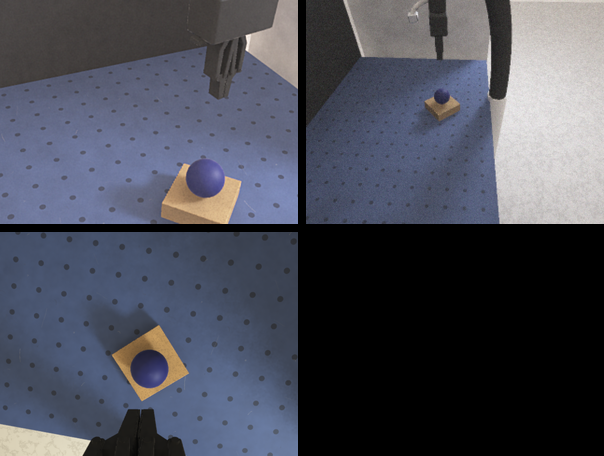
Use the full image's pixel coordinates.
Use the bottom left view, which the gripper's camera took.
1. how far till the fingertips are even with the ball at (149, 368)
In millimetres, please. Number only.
139
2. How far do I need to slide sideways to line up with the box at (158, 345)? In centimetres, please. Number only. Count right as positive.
2.1
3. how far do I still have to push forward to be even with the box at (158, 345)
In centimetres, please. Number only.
20.4
